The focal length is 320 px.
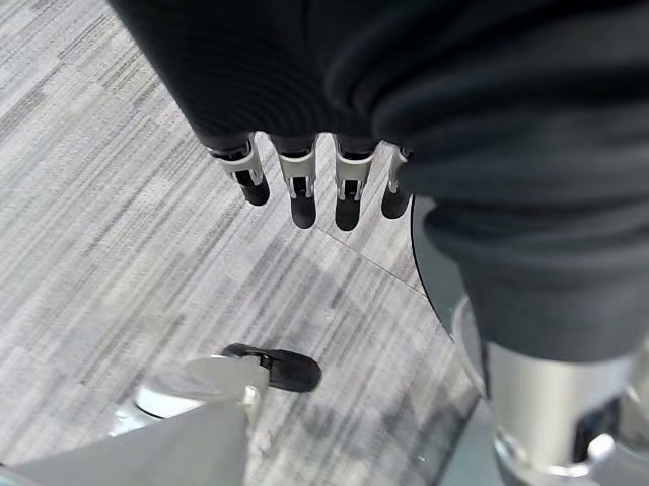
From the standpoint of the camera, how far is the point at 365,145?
0.123 meters

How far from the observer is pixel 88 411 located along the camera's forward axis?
52.5 cm

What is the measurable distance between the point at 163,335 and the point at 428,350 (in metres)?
0.492

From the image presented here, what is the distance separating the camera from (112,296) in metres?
0.556

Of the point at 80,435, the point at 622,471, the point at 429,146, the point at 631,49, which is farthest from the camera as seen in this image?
the point at 80,435

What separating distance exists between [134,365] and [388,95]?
2.065 ft

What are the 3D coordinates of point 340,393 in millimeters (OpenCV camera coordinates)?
(16, 241, 581)

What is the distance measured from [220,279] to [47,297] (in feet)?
0.928

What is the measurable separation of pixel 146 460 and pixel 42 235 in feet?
1.895

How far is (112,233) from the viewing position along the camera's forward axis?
22.46 inches

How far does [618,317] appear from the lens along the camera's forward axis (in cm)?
6.2

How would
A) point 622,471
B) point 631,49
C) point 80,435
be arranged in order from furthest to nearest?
point 80,435
point 622,471
point 631,49

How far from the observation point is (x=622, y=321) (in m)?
0.062

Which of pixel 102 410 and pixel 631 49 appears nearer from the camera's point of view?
pixel 631 49

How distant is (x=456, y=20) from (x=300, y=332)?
1.856 ft

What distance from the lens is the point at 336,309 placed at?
0.601m

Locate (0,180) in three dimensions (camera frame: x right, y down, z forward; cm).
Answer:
(-58.1, -14.3, 55.3)

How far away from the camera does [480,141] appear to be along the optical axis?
5.6cm

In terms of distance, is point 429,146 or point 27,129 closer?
point 429,146

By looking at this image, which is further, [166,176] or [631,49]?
[166,176]

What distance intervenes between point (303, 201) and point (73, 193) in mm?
592

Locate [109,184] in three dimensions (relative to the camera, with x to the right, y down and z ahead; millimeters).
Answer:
(-406, -141, 583)

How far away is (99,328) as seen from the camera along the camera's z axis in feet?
1.789
